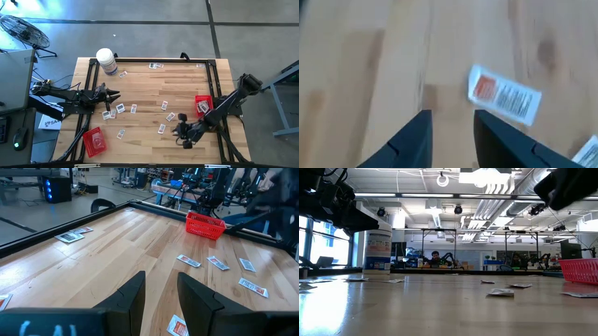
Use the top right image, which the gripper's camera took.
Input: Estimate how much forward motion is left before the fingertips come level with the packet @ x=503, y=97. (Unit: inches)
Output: Projected onto the approach axis, the distance from the fingertips to the packet @ x=503, y=97 comes to 4.5 inches.
